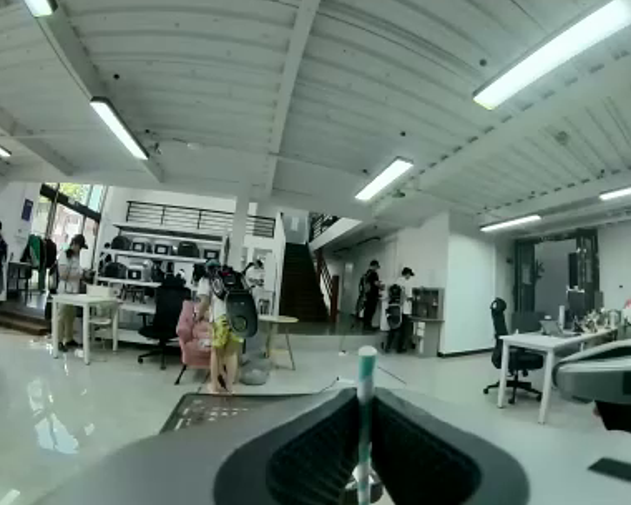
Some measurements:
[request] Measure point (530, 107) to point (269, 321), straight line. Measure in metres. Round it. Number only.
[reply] 3.6
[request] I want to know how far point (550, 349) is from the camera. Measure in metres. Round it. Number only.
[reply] 1.4
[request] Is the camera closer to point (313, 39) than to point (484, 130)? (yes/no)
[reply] Yes
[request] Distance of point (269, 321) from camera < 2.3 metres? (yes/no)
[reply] No
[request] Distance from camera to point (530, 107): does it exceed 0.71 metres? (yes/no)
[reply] Yes
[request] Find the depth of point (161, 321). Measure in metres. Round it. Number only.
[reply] 3.1
